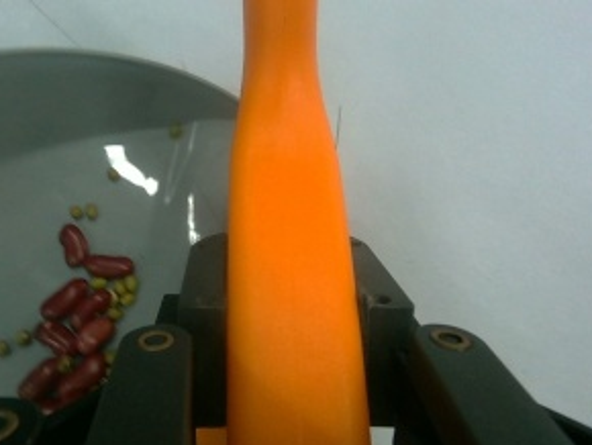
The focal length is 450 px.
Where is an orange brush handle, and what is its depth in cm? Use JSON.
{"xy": [299, 419], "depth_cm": 6.8}
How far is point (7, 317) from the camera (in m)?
0.146
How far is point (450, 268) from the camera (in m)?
0.146
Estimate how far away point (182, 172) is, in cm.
16.4
